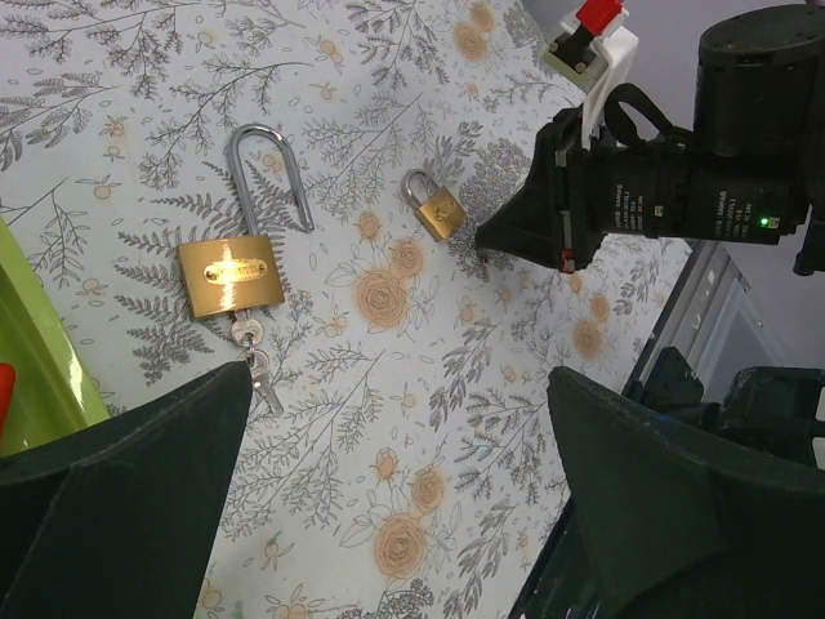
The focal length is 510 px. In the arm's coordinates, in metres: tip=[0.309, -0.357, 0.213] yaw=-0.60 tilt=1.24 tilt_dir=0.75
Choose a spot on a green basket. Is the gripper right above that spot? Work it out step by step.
Green basket: pixel (39, 348)
Where the gripper would land: (237, 421)
Offset right in the image ≈ -0.098 m
Offset up in the image ≈ 0.020 m
Image right, in the arm's axes = (cos(yaw), sin(yaw)) = (cos(-0.60), sin(-0.60)) = (0.825, -0.565)
Image up, in the arm's axes = (-sin(yaw), cos(yaw)) = (0.565, 0.825)
Move = offset right × image right + offset up × image up = -0.098 × (0.825, -0.565) + 0.020 × (0.565, 0.825) = (-0.070, 0.072) m
New position = tip + move = (0.309, -0.357) + (-0.070, 0.072) = (0.239, -0.285) m
Distance to move = √((-0.070)² + 0.072²) = 0.100 m
Lined up (within 0.02 m)? 0.100 ≥ 0.02, so no
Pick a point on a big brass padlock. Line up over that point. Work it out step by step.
Big brass padlock: pixel (230, 272)
Where the gripper would land: (237, 421)
Offset right in the image ≈ -0.017 m
Offset up in the image ≈ 0.085 m
Image right, in the arm's axes = (cos(yaw), sin(yaw)) = (cos(-0.60), sin(-0.60)) = (0.825, -0.565)
Image up, in the arm's axes = (-sin(yaw), cos(yaw)) = (0.565, 0.825)
Move = offset right × image right + offset up × image up = -0.017 × (0.825, -0.565) + 0.085 × (0.565, 0.825) = (0.034, 0.080) m
New position = tip + move = (0.309, -0.357) + (0.034, 0.080) = (0.343, -0.277) m
Distance to move = √(0.034² + 0.080²) = 0.087 m
Lined up before the move (within 0.02 m)? 0.087 ≥ 0.02, so no
